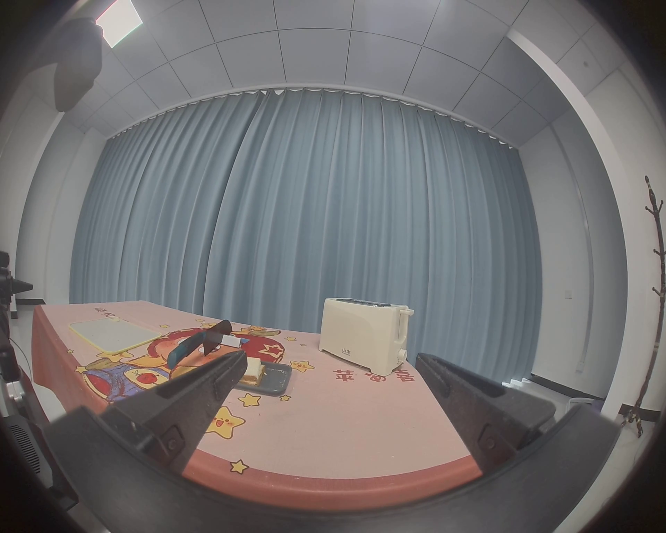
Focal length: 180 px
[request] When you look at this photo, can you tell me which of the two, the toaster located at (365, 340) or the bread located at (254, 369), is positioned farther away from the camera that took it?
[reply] The toaster.
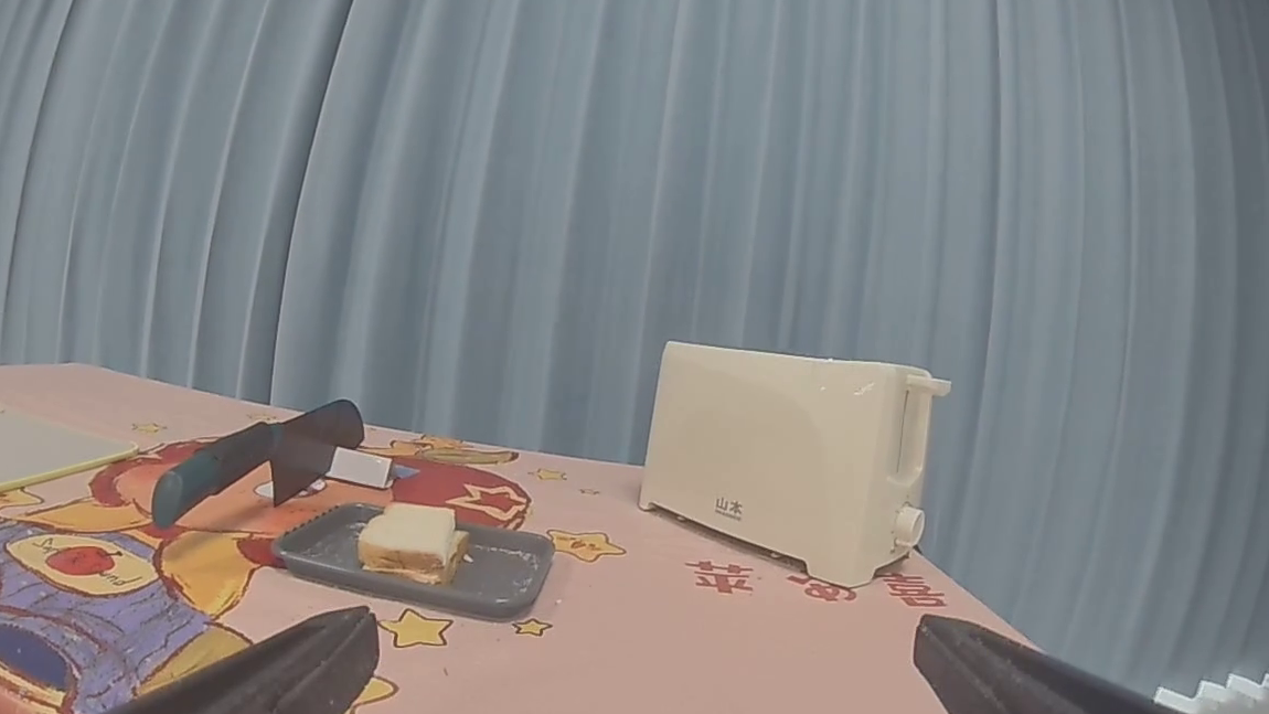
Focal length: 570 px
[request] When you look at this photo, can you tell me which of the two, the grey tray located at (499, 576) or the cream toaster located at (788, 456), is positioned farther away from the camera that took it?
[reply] The cream toaster.
